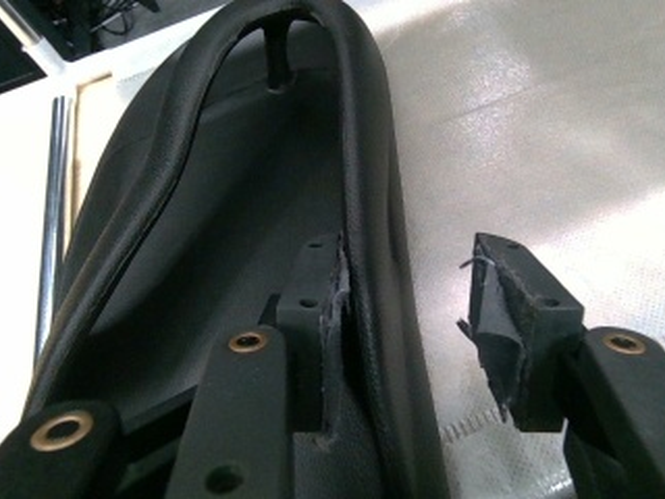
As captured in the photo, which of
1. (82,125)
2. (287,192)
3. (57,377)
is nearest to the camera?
(57,377)

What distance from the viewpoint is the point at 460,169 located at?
166 mm

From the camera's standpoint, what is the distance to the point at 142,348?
111 mm

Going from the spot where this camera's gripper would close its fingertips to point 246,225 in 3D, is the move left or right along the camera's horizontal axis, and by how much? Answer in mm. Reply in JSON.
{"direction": "left", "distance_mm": 46}

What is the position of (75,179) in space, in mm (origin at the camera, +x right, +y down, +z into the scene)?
(-117, -32, 217)

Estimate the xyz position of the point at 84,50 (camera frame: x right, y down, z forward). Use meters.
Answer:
(-0.721, -0.580, 1.377)

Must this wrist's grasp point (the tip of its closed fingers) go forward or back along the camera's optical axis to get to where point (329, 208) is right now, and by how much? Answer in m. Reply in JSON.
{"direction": "forward", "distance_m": 0.022}

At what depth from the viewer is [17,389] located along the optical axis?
165 mm

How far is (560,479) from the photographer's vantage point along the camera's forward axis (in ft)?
0.349

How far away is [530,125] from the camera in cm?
16.9

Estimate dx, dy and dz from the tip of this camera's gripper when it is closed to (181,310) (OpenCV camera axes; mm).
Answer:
(-58, 8, 7)

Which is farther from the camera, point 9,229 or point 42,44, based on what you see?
point 42,44

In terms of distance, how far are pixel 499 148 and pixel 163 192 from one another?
121 mm

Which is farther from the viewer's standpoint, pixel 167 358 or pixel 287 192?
pixel 287 192

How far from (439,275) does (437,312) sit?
13mm

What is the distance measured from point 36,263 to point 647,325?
0.734 feet

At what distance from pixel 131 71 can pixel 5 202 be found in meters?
0.089

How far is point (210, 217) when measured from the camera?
0.147 metres

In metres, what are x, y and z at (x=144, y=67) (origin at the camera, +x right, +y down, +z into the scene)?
(-0.098, -0.095, 0.245)

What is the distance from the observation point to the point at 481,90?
0.185 metres

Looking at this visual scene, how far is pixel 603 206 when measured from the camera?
144 millimetres

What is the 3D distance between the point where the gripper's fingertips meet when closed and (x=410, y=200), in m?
0.058

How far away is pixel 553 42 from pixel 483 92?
4.3cm

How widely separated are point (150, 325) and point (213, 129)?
92mm

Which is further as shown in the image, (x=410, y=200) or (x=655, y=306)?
(x=410, y=200)

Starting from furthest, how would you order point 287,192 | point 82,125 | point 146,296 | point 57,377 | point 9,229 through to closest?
point 82,125
point 9,229
point 287,192
point 146,296
point 57,377

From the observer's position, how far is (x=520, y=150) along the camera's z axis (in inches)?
6.46
